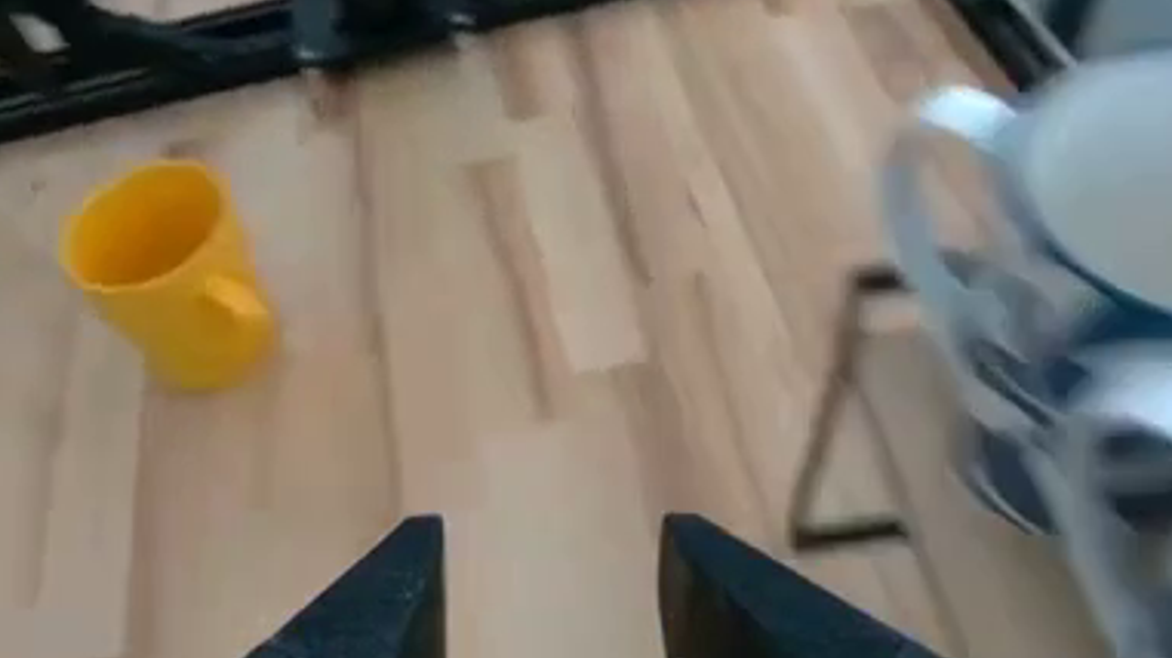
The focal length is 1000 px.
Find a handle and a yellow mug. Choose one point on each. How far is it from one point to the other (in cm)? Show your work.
Handle: pixel (1148, 401), depth ~ 18.5 cm
Yellow mug: pixel (152, 241), depth ~ 54.2 cm
Difference across the image ~ 30.9 cm
Depth difference = 54.2 - 18.5 = 35.7 cm
Straight-line distance = sqrt(difference across the image**2 + depth difference**2) = sqrt(30.9**2 + 35.7**2) = 47.2 cm
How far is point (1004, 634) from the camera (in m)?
0.400
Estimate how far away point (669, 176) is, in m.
0.585
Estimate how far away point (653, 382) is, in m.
0.501
